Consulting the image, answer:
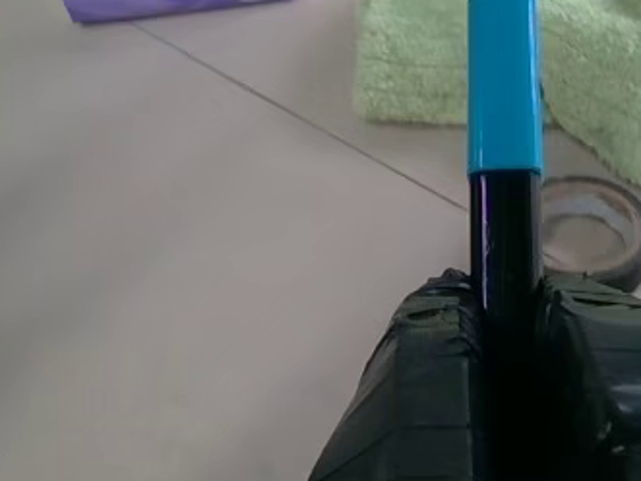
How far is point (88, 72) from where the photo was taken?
15.33 inches

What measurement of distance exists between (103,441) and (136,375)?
2.4cm

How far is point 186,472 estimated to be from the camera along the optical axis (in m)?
0.25

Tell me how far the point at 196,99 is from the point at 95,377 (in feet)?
0.47

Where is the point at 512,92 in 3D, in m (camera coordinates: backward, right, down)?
(-0.102, 0.026, -0.020)

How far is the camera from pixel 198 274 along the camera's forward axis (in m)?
0.30

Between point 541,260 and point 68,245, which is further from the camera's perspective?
point 68,245

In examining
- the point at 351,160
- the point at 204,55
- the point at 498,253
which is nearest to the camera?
the point at 498,253

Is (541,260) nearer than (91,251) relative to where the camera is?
Yes

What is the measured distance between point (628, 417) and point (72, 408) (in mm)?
239

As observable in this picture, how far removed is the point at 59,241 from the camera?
0.32m

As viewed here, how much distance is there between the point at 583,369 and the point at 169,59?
1.138 feet

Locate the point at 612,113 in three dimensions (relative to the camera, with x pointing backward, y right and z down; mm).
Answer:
(-280, 112, -49)

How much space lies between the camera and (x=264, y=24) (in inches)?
15.33

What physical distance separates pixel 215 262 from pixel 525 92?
21.0 centimetres

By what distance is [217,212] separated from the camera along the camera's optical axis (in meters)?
0.32

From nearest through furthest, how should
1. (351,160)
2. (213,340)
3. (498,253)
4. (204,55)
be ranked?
(498,253) < (213,340) < (351,160) < (204,55)

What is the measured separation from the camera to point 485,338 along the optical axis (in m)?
0.09

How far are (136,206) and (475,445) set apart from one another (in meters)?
0.28

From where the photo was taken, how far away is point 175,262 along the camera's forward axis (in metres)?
0.30

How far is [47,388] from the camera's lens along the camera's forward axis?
277 millimetres

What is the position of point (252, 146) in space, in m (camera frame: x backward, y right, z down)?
(-0.336, -0.028, -0.041)

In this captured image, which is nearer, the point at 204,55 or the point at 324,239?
the point at 324,239
